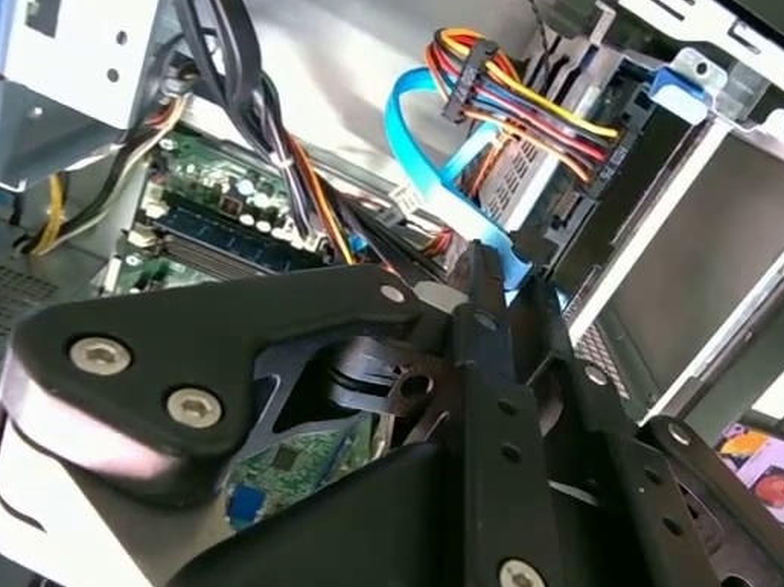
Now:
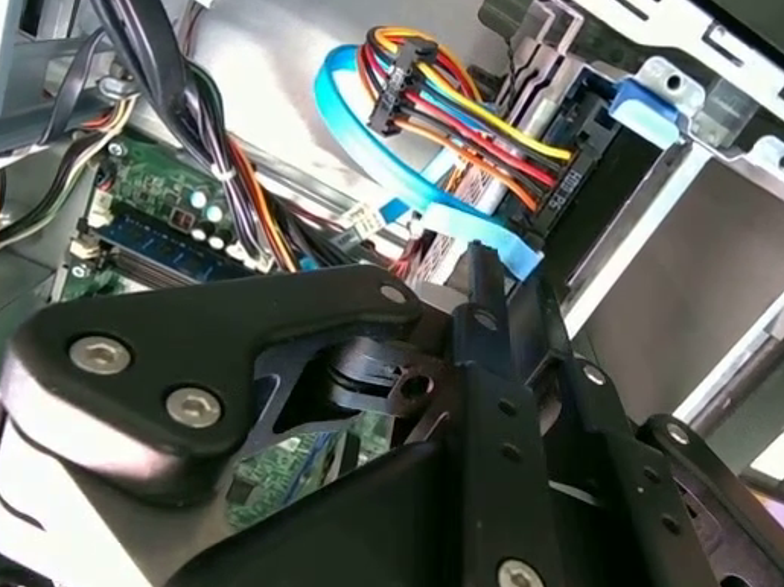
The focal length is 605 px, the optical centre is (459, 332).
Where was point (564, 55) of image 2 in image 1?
[598, 45]
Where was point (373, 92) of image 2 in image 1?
[445, 87]
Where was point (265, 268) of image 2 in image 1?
[312, 247]
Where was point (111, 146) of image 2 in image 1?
[163, 142]
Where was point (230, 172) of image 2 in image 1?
[289, 160]
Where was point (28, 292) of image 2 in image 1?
[87, 282]
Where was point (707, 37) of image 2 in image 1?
[731, 31]
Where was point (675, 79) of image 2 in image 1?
[702, 65]
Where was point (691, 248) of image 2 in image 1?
[701, 209]
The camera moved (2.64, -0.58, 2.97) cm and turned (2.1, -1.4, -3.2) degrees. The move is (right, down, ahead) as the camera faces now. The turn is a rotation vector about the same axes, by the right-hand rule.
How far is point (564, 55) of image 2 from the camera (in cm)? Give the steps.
In image 1: (598, 45)
Lens distortion: small
With the camera's turn undone = (598, 45) rotated by (-2.1, 1.4, 3.2) degrees = (626, 78)
Disparity in x = 626 - 564 = 62 px
Pixels from centre = 626 - 459 = 167 px
Depth = (focal length · move right - pixels from centre · move ahead) / disparity = (605 · 2.64 - 167 · 2.97) / 62 = (1597.2 - 495.99) / 62 = 1101.21 / 62 = 17.8 cm
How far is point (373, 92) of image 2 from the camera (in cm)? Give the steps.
In image 1: (445, 87)
Lens distortion: small
With the camera's turn undone = (445, 87) rotated by (-2.1, 1.4, 3.2) degrees = (473, 112)
Disparity in x = 473 - 373 = 100 px
Pixels from centre = 473 - 459 = 14 px
Depth = (focal length · move right - pixels from centre · move ahead) / disparity = (605 · 2.64 - 14 · 2.97) / 100 = (1597.2 - 41.58) / 100 = 1555.62 / 100 = 15.6 cm
